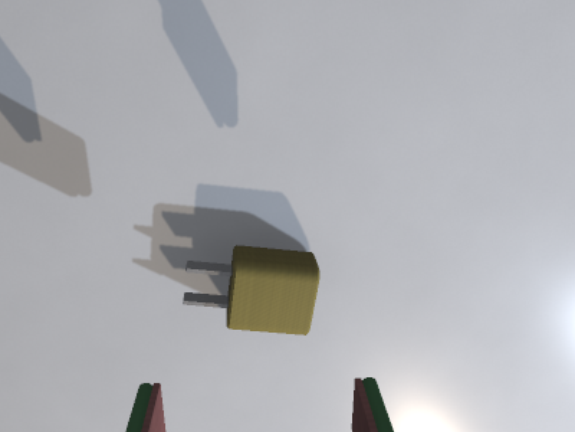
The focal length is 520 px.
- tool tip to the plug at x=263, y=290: 0.040 metres.
